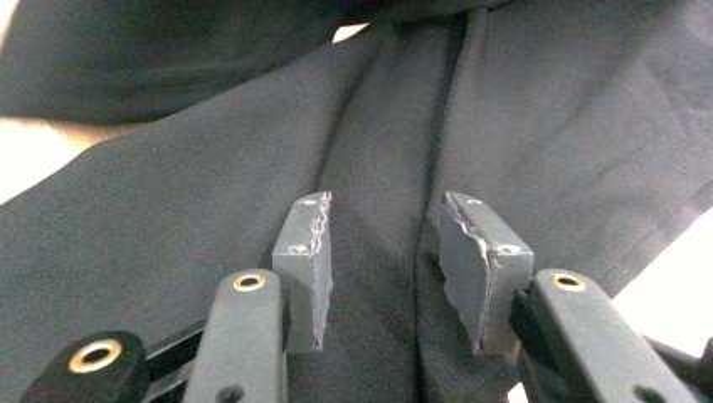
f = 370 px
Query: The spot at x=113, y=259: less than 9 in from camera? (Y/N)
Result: Y
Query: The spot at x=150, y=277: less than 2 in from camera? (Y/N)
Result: N
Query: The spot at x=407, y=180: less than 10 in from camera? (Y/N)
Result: Y
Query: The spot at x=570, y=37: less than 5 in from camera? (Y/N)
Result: N
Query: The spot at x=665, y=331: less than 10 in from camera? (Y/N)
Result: Y
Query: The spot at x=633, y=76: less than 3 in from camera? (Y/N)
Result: N
